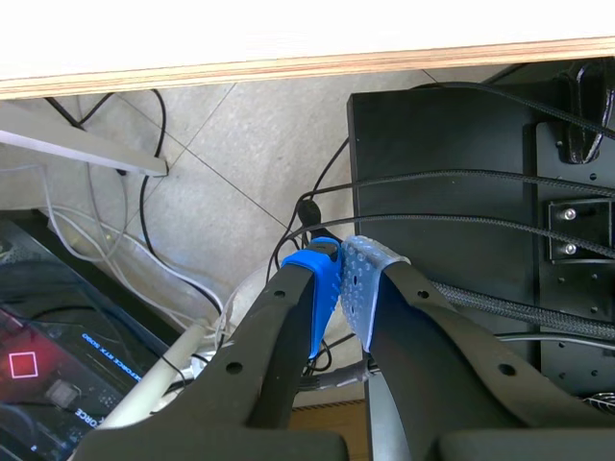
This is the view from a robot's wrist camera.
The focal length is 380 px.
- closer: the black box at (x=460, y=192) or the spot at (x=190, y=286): The black box at (x=460, y=192).
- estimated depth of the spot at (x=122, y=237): 841 mm.
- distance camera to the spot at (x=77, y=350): 642 mm.
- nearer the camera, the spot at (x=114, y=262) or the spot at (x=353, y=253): The spot at (x=353, y=253).
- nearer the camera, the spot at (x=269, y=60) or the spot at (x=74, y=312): The spot at (x=269, y=60).
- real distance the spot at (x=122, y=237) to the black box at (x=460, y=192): 751 mm.
